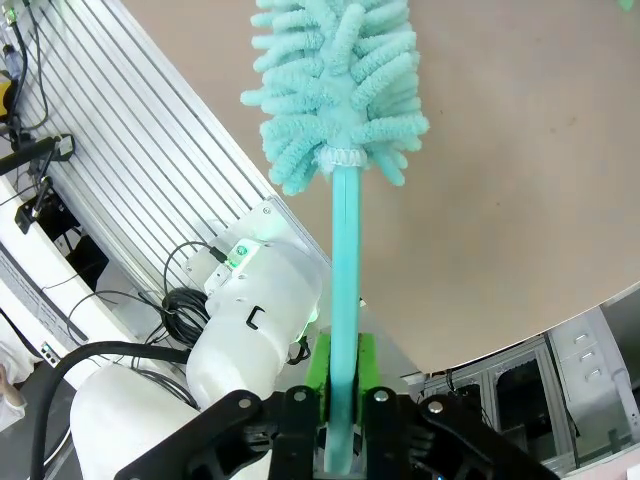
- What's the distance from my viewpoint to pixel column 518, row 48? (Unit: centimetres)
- 24.1 centimetres
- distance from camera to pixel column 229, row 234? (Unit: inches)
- 22.8 inches
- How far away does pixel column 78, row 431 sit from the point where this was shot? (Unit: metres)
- 0.252 metres
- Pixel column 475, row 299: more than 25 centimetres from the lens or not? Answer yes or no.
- Yes
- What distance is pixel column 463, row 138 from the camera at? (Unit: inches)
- 11.7 inches
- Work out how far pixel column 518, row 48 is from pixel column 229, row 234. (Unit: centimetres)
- 48.8 centimetres
